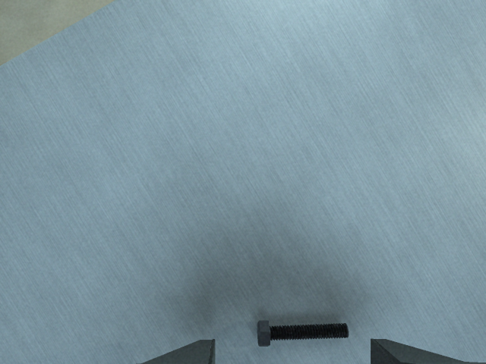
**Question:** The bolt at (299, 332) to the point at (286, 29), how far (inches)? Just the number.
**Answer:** 5

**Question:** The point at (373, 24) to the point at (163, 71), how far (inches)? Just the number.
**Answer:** 4

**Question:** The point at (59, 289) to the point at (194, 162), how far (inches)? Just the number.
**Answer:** 3

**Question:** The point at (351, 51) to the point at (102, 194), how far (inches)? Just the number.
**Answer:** 5

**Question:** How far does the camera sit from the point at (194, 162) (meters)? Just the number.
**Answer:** 0.15

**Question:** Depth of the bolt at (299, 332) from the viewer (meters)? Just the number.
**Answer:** 0.14

